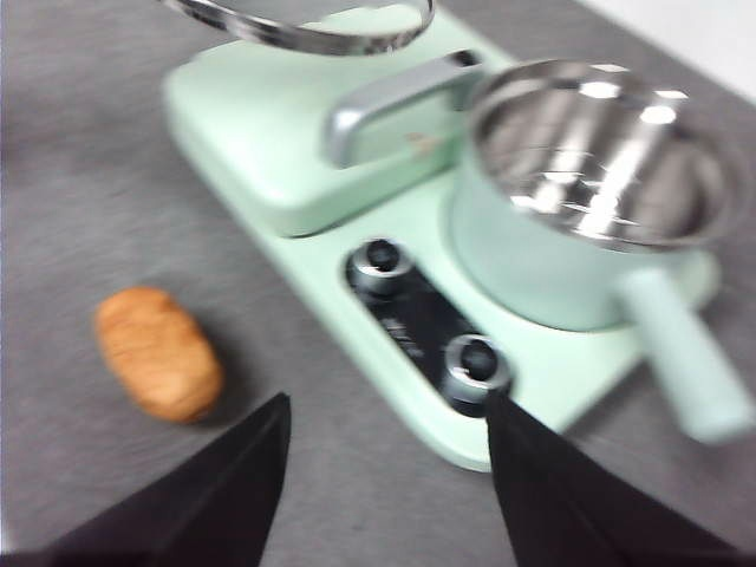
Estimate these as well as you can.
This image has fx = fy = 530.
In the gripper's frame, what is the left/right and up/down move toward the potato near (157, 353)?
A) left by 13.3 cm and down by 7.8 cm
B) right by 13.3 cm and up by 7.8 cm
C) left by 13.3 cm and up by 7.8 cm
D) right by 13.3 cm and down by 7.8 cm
A) left by 13.3 cm and down by 7.8 cm
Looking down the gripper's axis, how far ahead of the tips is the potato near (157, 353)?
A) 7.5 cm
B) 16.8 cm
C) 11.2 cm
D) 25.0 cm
B) 16.8 cm
